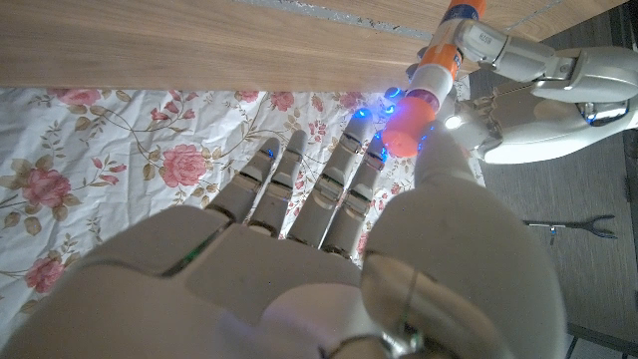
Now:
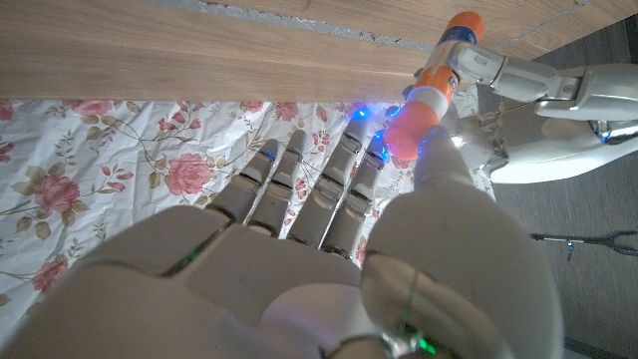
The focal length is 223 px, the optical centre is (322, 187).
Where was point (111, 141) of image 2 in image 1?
[101, 132]
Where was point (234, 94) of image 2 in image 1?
[229, 83]
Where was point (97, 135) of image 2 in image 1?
[86, 125]
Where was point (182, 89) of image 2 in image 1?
[175, 77]
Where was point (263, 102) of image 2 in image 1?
[258, 91]
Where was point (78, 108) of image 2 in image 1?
[64, 97]
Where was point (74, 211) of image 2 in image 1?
[65, 206]
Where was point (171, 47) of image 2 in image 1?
[166, 32]
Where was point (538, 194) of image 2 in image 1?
[524, 182]
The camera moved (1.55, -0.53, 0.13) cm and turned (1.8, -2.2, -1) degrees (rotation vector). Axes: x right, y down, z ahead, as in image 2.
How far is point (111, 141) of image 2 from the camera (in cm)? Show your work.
Same point in image 1: (101, 132)
Lens distortion: small
Corrected for the turn = (101, 132) rotated by (-1.8, 2.2, 1) degrees = (120, 138)
Shift in x = 120 - 111 = 9 px, too small to triangulate
Estimated depth ≈ 40.9 cm
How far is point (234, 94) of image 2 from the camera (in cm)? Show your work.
Same point in image 1: (229, 83)
Lens distortion: small, but non-square pixels can throw off triangulation
Estimated depth ≈ 47.6 cm
